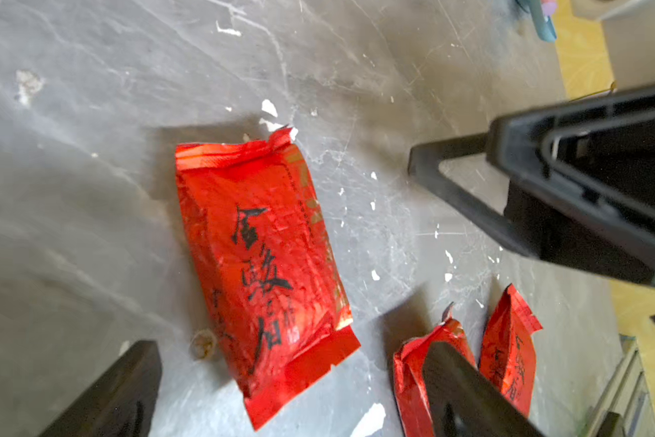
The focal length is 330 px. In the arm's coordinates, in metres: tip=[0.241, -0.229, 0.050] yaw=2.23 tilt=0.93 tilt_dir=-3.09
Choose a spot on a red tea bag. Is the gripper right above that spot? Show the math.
Red tea bag: at (275, 297)
Where the gripper would land: (239, 342)
Offset right in the image: about 0.012 m
Offset up in the image: about 0.014 m
Image right, in the arm's axes = (cos(yaw), sin(yaw)) = (cos(2.23), sin(2.23)) = (-0.612, 0.790)
Image up, in the arm's axes = (-sin(yaw), cos(yaw)) = (-0.790, -0.612)
Move = offset right * image right + offset up * image up = 0.012 * (-0.612, 0.790) + 0.014 * (-0.790, -0.612) = (-0.018, 0.001) m
Target = tip + move = (0.241, -0.229) + (-0.018, 0.001) = (0.223, -0.228) m
Length of the move = sqrt((-0.018)^2 + 0.001^2) = 0.018 m
Lined up (within 0.02 m)? 0.018 < 0.02, so yes
